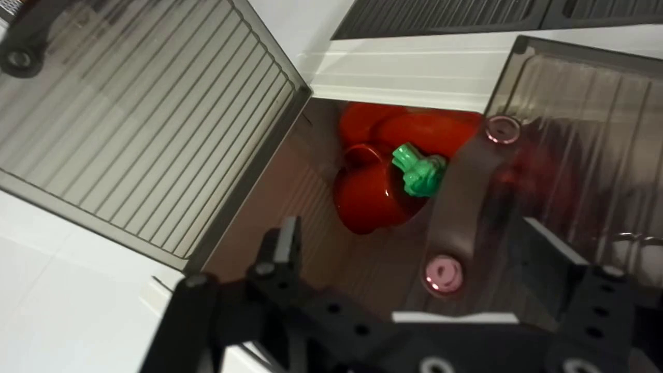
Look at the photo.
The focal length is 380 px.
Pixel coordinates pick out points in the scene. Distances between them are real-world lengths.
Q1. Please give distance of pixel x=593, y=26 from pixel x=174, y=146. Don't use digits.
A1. twelve inches

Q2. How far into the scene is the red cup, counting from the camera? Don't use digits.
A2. eighteen inches

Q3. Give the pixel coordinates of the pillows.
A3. no pillows visible

